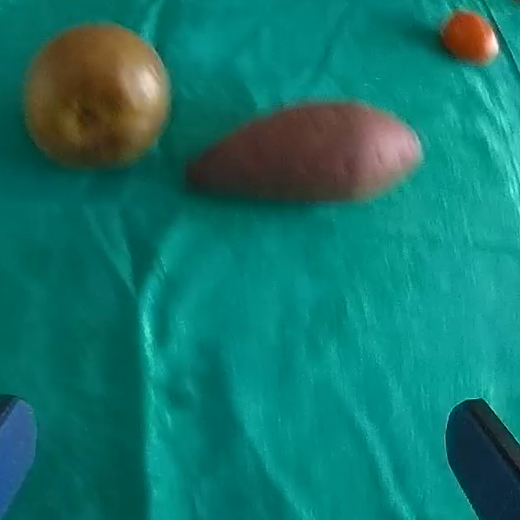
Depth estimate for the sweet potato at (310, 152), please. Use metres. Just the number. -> 0.164
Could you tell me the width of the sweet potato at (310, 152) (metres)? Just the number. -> 0.033
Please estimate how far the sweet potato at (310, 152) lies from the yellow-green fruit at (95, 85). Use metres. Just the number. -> 0.072
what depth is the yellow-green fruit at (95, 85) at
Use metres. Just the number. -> 0.138
